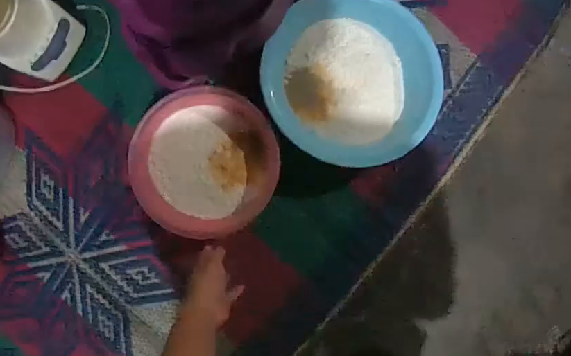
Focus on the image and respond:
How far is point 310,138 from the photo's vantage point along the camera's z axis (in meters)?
0.694

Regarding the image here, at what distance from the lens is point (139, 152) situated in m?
0.693

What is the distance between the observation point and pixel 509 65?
2.458 ft

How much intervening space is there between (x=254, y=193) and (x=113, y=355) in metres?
0.448

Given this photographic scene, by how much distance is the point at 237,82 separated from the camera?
0.671 metres

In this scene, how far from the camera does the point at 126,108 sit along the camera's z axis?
30.38 inches

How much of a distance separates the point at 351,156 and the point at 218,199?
0.235 meters

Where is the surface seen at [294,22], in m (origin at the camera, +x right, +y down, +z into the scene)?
(0.017, -0.262, 0.684)

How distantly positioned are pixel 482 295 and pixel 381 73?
0.484m

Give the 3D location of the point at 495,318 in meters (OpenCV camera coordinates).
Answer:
(0.451, 0.285, 0.792)

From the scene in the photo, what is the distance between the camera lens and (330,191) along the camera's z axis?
2.412 ft

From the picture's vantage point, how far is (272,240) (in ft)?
2.447

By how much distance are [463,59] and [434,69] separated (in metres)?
0.144

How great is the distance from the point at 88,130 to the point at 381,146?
0.547m

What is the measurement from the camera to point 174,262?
77.6 centimetres

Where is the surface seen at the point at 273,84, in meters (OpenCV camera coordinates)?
(-0.017, -0.149, 0.672)

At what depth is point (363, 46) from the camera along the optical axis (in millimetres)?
703

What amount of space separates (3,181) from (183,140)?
41.9 centimetres
